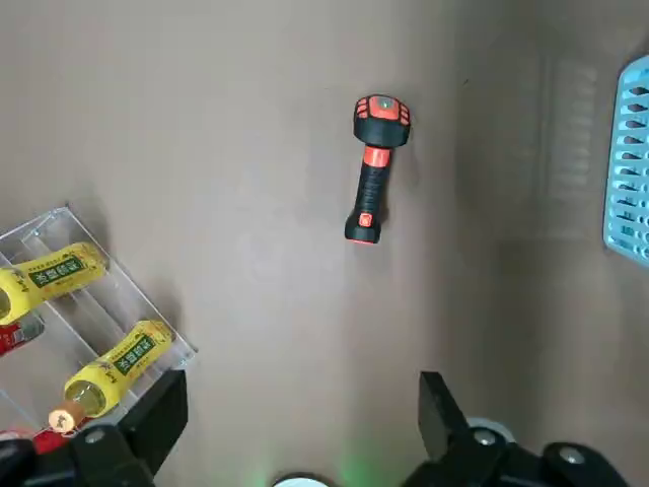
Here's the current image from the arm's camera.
**Point <243, 246> — depth?**
60.3 centimeters

**In this image, which is closer: point <596, 411> or the black-and-orange barcode scanner at <372, 167>?**
The black-and-orange barcode scanner at <372, 167>

**Is point <404, 288> more distant from the camera than 30 centimeters? Reply YES or NO.**
YES

